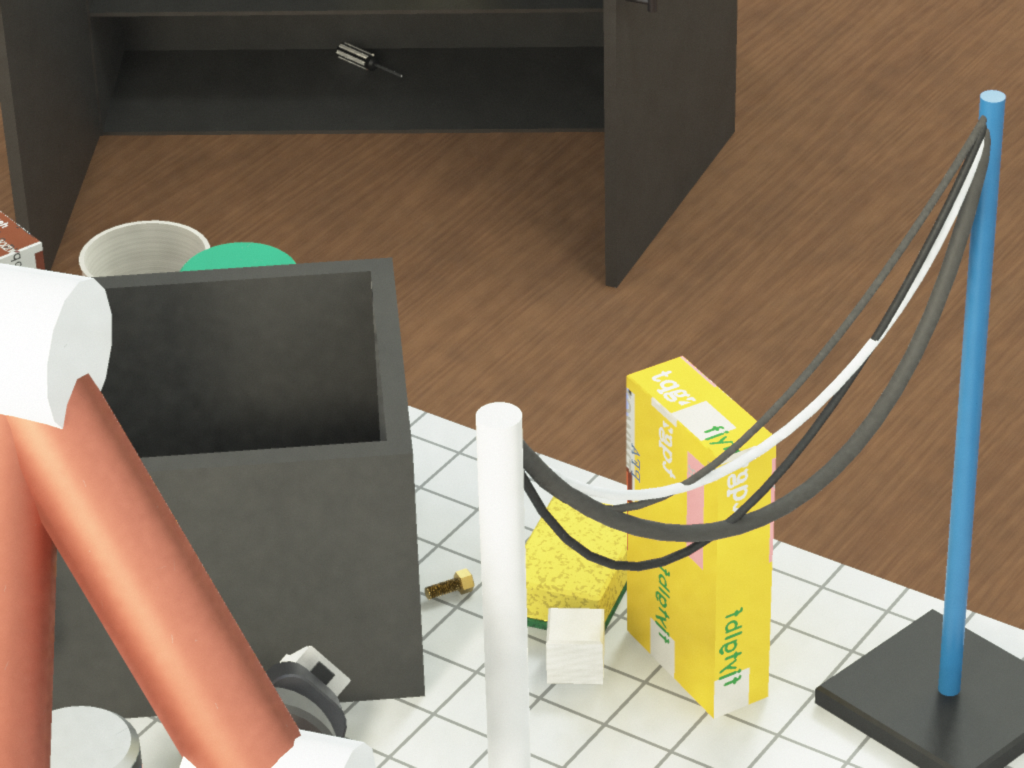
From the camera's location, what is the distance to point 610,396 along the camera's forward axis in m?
3.302

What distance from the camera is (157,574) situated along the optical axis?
1205 mm

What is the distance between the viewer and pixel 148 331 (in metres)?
1.837

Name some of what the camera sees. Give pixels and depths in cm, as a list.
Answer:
- bolt [448, 586]: 184.0 cm

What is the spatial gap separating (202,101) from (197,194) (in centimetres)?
21.6

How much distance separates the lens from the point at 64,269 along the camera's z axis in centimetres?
353.6

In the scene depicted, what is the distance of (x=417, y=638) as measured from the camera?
174.6 centimetres

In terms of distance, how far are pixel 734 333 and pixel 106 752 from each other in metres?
1.913

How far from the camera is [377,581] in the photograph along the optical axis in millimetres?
1721

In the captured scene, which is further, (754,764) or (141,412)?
(141,412)

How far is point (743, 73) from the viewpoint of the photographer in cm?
388.0

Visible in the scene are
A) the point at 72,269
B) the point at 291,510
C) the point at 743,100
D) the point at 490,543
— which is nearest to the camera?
the point at 490,543

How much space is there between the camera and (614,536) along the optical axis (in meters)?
1.837

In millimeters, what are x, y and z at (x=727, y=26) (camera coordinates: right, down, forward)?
(252, -418, 3640)

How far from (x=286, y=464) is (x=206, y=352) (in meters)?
0.198

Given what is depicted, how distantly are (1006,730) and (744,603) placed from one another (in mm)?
160

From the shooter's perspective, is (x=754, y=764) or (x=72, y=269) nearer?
(x=754, y=764)

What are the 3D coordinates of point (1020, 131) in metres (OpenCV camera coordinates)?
(0.612, -0.304, 3.746)
